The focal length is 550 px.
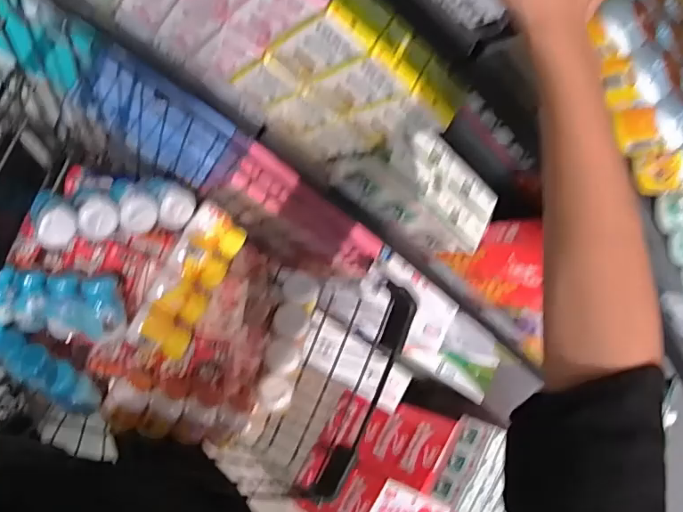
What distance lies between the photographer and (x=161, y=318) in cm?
67.2

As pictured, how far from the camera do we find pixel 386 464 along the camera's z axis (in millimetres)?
1215

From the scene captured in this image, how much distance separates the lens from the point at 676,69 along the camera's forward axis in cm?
36.8

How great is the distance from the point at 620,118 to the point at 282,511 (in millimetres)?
1276

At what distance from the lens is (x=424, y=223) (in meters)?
0.675

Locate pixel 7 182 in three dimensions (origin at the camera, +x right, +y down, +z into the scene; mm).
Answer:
(-380, -89, 542)

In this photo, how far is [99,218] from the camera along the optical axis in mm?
642

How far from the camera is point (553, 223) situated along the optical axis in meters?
0.298

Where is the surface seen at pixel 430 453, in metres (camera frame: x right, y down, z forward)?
(0.208, 0.432, 1.153)

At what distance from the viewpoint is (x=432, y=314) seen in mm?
1028

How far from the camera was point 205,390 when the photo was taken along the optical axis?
71.8 cm

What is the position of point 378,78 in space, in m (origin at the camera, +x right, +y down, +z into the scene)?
(0.035, -0.155, 0.461)

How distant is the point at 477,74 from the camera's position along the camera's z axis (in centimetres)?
36.4
